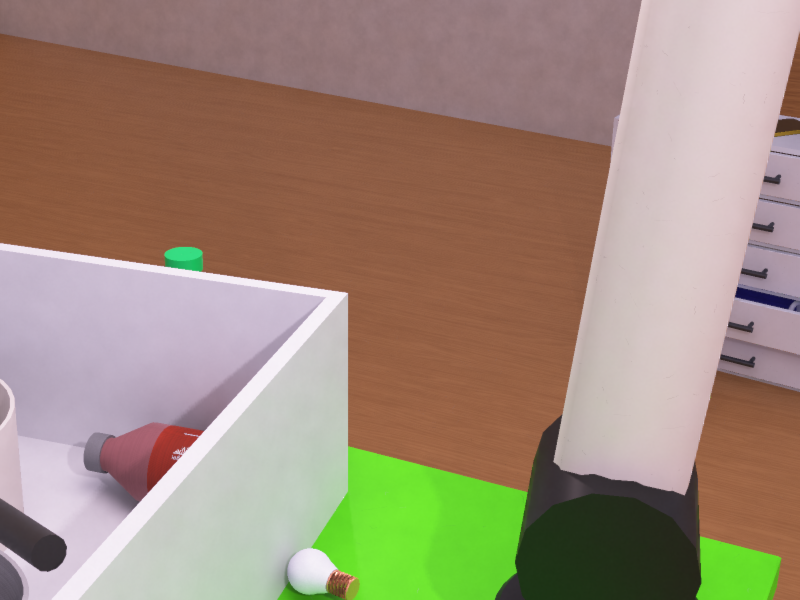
(1) Give me the depth of the spot at [111, 27]. Report lengths in mm. Answer in JSON.
Solution: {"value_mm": 4996}
(2) Which sits in front relative to the camera, the spot at [792, 105] or the bulb near [320, 575]? Answer in JSON.
Solution: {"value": "bulb near [320, 575]"}
(3) Please determine how far apart the bulb near [320, 575] and the spot at [689, 471] are. Report lengths in mm. Answer in JSON.
Solution: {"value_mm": 270}
